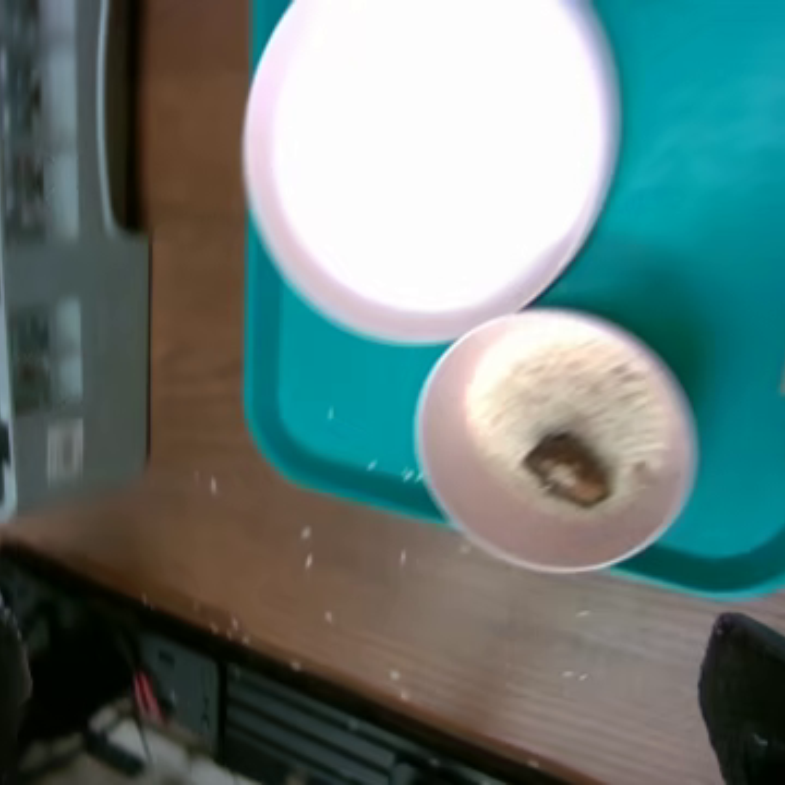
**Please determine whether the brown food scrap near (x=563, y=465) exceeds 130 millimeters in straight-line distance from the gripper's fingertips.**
yes

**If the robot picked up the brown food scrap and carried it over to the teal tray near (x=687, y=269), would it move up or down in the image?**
up

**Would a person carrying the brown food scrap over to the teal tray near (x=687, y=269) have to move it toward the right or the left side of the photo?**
right

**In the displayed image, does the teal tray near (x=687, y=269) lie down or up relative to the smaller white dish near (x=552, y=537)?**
up

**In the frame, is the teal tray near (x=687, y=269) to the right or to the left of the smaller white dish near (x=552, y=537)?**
right

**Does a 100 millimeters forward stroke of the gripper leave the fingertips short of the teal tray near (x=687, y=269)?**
yes

